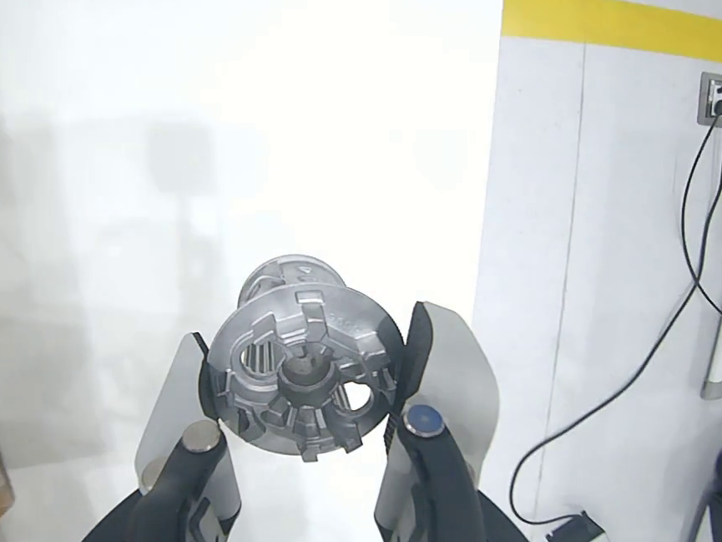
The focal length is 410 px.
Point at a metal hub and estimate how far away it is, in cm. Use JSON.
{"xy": [304, 336], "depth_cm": 10.3}
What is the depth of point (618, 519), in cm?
101.1
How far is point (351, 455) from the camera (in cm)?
31.2
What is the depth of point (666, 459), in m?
1.001
